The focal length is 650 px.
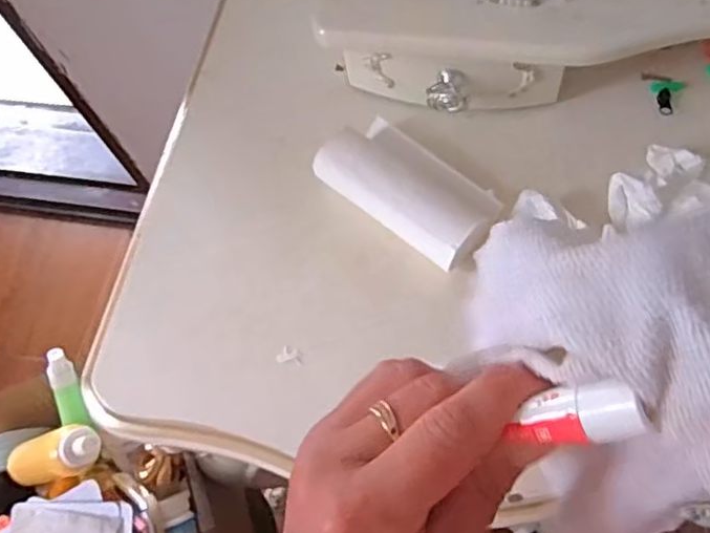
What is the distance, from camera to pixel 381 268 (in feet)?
1.55

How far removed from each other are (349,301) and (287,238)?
0.07 meters

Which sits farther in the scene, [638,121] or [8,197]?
[8,197]

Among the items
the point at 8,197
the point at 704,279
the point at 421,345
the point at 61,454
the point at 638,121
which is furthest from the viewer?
the point at 8,197

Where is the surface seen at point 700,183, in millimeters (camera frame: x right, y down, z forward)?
(239, -58, 426)

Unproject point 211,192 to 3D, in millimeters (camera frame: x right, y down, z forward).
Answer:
(-113, -61, 530)

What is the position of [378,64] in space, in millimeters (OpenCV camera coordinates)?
(19, -158, 496)

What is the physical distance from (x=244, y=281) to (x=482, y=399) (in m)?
0.33

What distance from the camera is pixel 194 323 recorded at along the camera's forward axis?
1.587ft

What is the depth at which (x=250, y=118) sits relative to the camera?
1.800 ft

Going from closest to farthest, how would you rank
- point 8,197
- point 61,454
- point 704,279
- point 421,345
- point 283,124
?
1. point 704,279
2. point 421,345
3. point 283,124
4. point 61,454
5. point 8,197

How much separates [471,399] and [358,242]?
302mm

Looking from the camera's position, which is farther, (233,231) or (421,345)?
(233,231)

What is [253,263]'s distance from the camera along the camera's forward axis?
0.50m

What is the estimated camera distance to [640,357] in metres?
0.17

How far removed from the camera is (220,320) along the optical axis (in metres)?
0.48

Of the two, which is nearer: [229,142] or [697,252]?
[697,252]

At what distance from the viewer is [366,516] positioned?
0.605 ft

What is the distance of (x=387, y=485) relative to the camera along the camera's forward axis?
0.19m

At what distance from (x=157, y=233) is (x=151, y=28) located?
41.9 cm

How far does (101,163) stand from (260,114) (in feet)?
3.42

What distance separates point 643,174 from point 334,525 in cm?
34.0

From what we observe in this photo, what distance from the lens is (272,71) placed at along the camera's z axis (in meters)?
0.56
